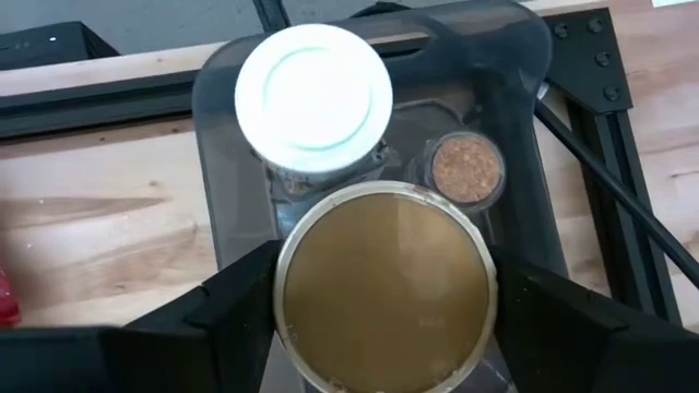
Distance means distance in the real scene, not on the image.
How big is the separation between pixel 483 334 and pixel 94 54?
2.491ft

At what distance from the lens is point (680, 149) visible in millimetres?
221

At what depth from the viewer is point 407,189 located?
0.323ft

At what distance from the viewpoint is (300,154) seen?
101 millimetres

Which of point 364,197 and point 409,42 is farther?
point 409,42

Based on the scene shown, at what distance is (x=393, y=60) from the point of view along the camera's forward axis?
19.2 centimetres

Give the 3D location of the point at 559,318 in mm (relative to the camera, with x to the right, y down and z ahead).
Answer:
(41, 23, 69)

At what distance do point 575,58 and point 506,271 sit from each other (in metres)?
0.17

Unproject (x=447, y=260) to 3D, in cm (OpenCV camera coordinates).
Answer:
(2.6, 1.7, 9.6)

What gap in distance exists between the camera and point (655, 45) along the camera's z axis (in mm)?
227

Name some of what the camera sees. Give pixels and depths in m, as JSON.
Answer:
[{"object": "small spice jar", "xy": [466, 167], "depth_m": 0.154}, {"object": "gold-lidded jar", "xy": [381, 284], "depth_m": 0.094}, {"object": "white-lidded jar", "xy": [315, 97], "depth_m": 0.101}]

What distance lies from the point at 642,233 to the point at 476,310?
0.17 metres

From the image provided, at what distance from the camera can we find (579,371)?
6.4 cm

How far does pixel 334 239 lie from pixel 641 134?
0.23 metres

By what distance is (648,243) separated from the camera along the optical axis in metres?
0.20

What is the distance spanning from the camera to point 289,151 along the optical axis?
0.10m

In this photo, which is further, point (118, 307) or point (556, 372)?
point (118, 307)

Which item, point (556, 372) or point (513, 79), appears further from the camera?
point (513, 79)
